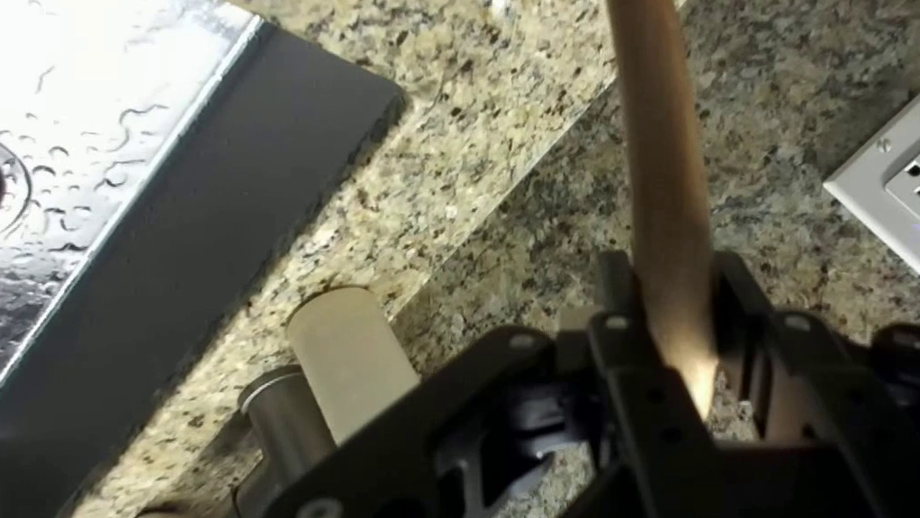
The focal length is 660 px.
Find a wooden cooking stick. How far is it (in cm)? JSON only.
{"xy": [663, 138], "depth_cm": 15.4}
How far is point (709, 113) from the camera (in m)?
0.404
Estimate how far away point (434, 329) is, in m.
0.487
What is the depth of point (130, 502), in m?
0.490
